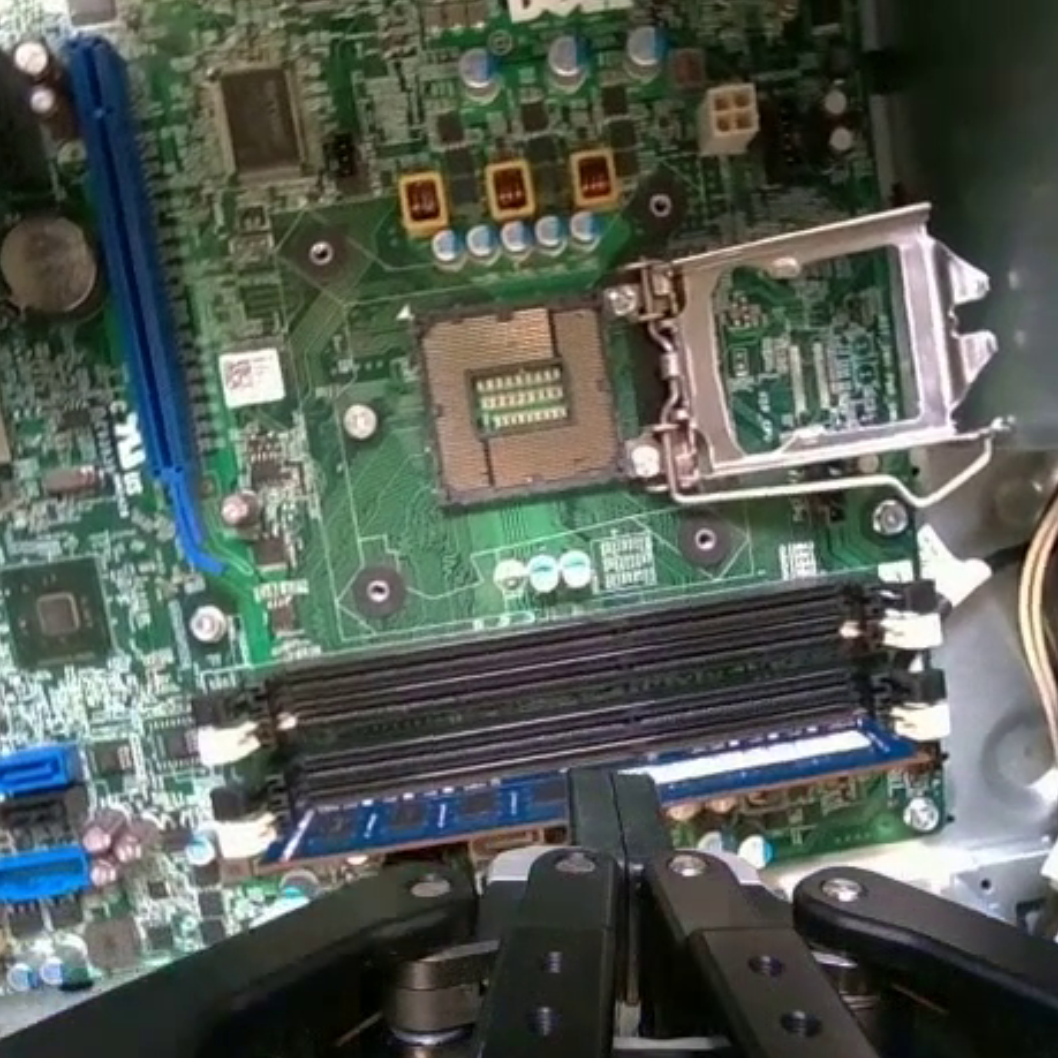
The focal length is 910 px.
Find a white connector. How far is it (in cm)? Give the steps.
Pixel: (731, 104)
Edges: (729, 84), (729, 153)
Apparent size = 153 − 84 = 69 px
Physical size ≈ 1.3 cm
Depth = focal length × physical size / apparent size = 910 × 1.3 / 69 = 17.1 cm
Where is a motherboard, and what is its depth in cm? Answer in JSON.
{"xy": [254, 526], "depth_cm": 20.3}
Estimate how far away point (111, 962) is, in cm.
21.1
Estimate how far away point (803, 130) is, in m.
0.199
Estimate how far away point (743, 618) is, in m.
0.206
